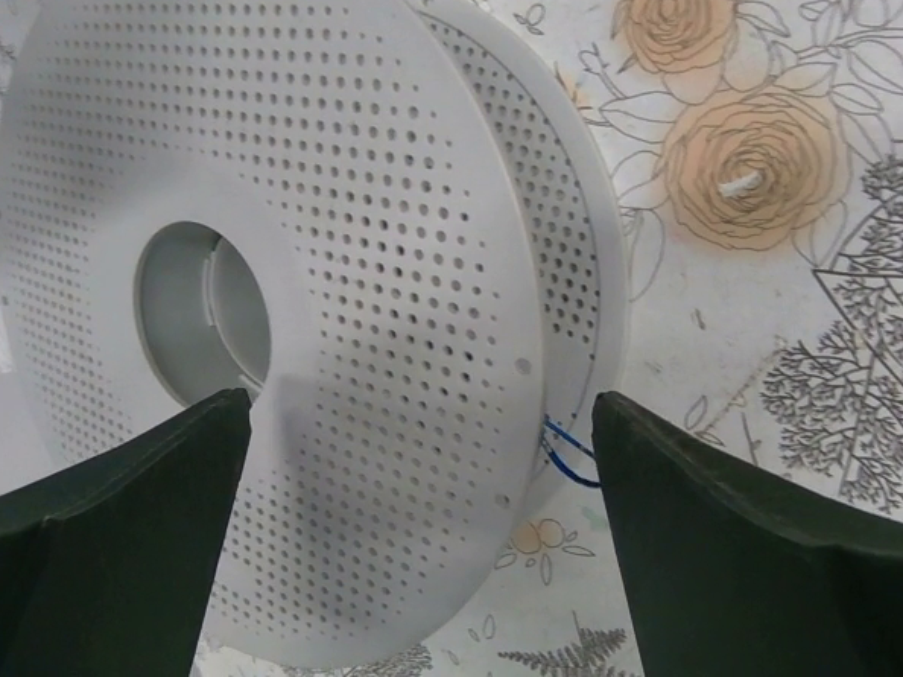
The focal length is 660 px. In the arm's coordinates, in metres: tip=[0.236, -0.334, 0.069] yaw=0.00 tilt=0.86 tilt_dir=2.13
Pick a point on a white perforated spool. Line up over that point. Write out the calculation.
White perforated spool: at (362, 251)
Where the gripper would land: (422, 400)
Gap right in the picture: about -0.010 m
Gap up in the picture: about 0.034 m
Picture right, in the arm's axes = (cos(yaw), sin(yaw)) = (cos(0.00), sin(0.00)) = (1.000, 0.000)
Picture up, in the arm's axes = (-sin(yaw), cos(yaw)) = (0.000, 1.000)
Move = gap right * picture right + gap up * picture up = -0.010 * (1.000, 0.000) + 0.034 * (0.000, 1.000) = (-0.010, 0.034) m
New position = tip + move = (0.236, -0.334) + (-0.010, 0.034) = (0.226, -0.300) m
Distance to move = sqrt((-0.010)^2 + 0.034^2) = 0.035 m
Lined up to begin with (within 0.02 m)? 0.035 >= 0.02, so no
